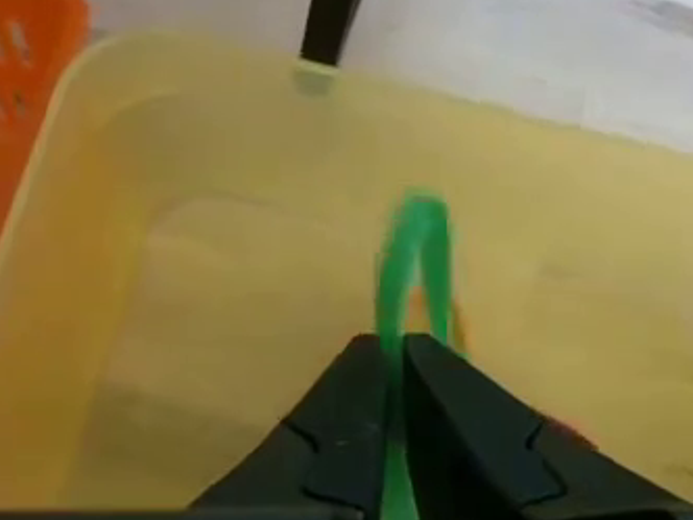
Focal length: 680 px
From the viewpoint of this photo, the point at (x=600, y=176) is 212 mm away.
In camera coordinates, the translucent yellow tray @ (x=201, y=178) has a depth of 199 mm.
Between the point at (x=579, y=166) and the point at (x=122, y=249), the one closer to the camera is the point at (x=122, y=249).
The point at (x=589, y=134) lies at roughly 216 mm from the camera.
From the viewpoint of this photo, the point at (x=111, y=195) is 176 mm away.
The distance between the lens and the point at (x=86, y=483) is 172 mm.
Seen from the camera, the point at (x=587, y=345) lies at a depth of 196 mm.
